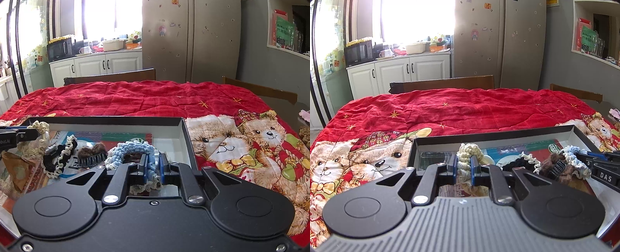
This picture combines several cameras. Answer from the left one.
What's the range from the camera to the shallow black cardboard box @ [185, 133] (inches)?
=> 7.7 inches
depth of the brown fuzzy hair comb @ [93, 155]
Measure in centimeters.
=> 16.3 centimeters
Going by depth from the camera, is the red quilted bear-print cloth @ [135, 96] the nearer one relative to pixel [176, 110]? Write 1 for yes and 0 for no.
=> 0
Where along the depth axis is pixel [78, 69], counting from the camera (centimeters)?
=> 158.4 centimeters
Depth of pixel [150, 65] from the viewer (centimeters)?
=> 122.1 centimeters
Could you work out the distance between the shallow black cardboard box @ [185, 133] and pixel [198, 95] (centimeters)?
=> 22.3 centimeters
